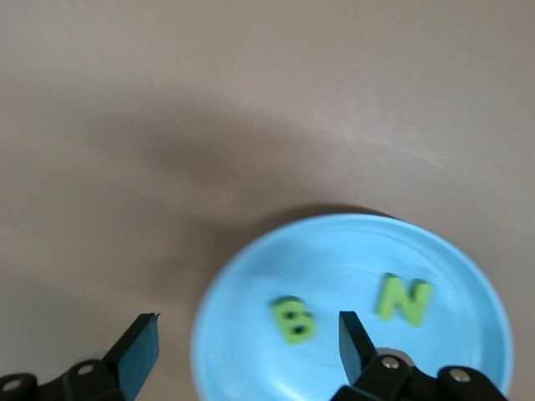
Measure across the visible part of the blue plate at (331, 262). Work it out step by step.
True size ≈ 18.6 cm
Edge pixels: (198, 313), (498, 299)
Size in pixels = √((498 - 198)² + (313 - 299)²) = 300 px
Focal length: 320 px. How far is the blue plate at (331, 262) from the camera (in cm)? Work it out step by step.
Distance = focal length · true size / size in pixels = 320 · 18.6 / 300 = 19.8 cm
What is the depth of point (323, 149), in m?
0.205
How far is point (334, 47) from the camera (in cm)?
19.3
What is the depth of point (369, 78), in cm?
19.5
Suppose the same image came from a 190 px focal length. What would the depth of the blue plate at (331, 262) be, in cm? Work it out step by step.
Distance = focal length · true size / size in pixels = 190 · 18.6 / 300 = 11.8 cm
